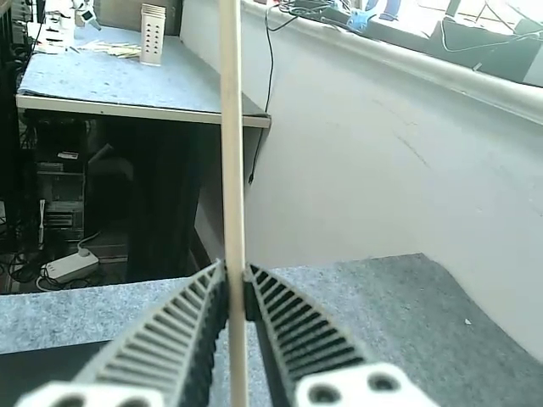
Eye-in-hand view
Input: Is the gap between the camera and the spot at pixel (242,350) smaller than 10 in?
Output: yes
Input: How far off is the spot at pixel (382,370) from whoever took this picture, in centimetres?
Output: Roughly 7.7 cm.
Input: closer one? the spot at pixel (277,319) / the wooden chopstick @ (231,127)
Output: The closer one is the spot at pixel (277,319).
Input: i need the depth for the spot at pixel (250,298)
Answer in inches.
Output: I'd estimate 4.7 in.
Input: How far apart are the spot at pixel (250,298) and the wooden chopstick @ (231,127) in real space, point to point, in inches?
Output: approx 2.1 in
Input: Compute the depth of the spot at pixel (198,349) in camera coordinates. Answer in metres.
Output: Close to 0.092 m.
